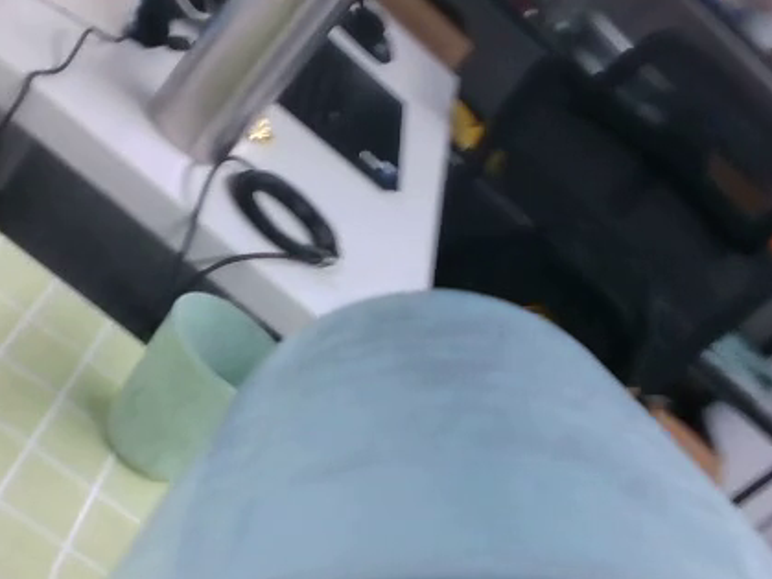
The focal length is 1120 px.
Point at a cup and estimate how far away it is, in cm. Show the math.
Position in the image: (209, 347)
Edges: (129, 465), (235, 308)
Size in pixels = sqrt((235 - 129)^2 + (465 - 308)^2) = 189 px
Physical size: about 11.6 cm
Distance = focal length * physical size / size in pixels = 1120 * 11.6 / 189 = 68.7 cm
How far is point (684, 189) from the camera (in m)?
2.27
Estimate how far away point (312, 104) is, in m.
1.56
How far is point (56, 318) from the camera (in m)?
0.73
